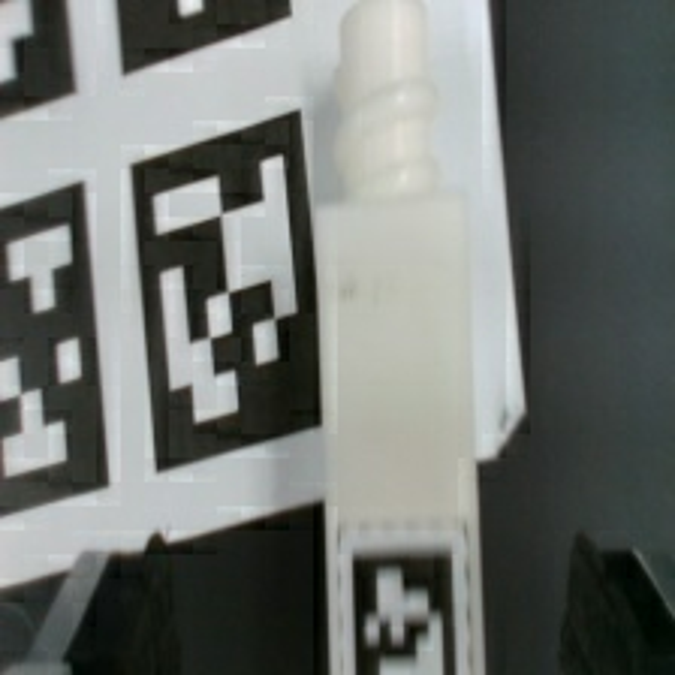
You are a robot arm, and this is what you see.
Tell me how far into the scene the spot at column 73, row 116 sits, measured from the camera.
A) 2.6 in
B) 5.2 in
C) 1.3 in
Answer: B)
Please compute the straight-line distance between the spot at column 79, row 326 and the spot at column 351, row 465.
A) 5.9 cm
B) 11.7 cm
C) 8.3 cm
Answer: C)
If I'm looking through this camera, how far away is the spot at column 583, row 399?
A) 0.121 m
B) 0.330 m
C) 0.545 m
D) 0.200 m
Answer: A)
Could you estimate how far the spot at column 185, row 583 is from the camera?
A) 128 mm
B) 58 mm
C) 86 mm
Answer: A)
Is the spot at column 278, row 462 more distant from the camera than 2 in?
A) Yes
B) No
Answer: A)
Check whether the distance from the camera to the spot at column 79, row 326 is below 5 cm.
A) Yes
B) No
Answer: B)
